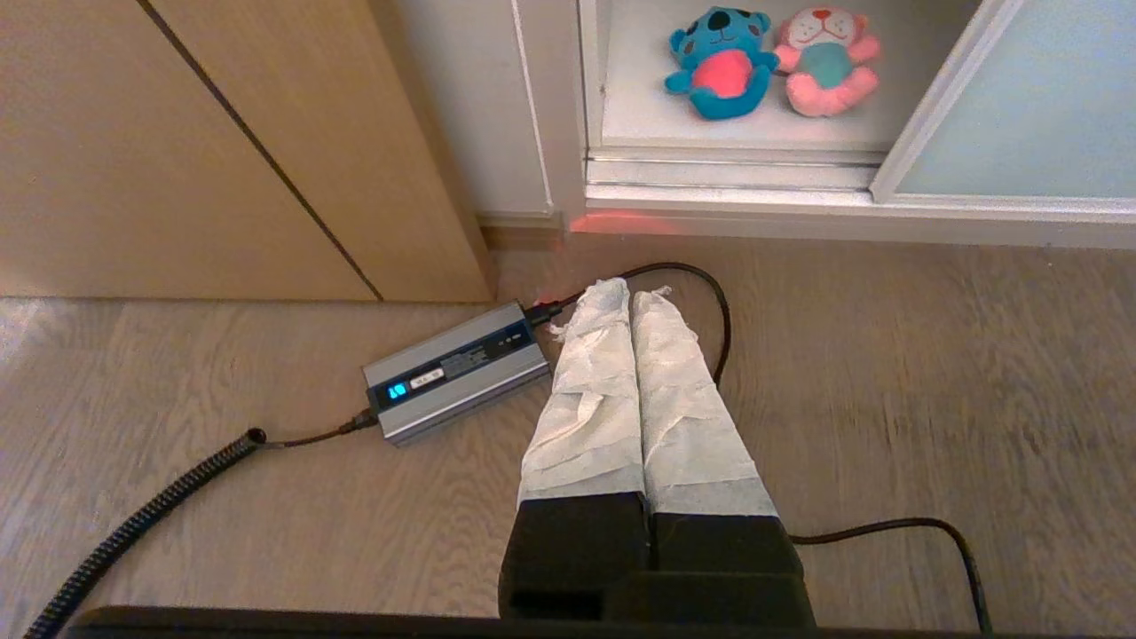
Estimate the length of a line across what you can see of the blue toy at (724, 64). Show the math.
Actual size: about 14.4 cm
Opposite edges: (676, 58), (773, 70)
Size in pixels = sqrt((773 - 676)^2 + (70 - 58)^2) = 98 px
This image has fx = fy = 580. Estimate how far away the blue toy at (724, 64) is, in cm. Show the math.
Depth = focal length * actual size / size in pixels = 580 * 14.4 / 98 = 85.2 cm
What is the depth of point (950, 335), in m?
0.77
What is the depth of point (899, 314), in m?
0.79
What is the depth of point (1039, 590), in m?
0.64
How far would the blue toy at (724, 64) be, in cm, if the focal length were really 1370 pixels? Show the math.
Depth = focal length * actual size / size in pixels = 1370 * 14.4 / 98 = 201.3 cm
